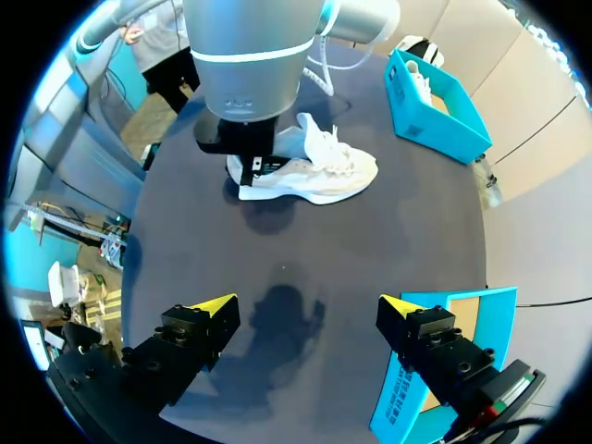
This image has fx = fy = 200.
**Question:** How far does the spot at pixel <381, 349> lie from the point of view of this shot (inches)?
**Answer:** 12.8

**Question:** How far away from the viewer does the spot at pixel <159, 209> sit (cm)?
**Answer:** 35.0

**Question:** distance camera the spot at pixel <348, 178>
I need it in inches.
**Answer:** 13.6

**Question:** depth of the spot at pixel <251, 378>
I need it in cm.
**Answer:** 28.8

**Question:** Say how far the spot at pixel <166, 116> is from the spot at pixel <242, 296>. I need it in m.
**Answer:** 2.004

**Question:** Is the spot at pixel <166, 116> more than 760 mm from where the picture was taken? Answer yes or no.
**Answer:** Yes.

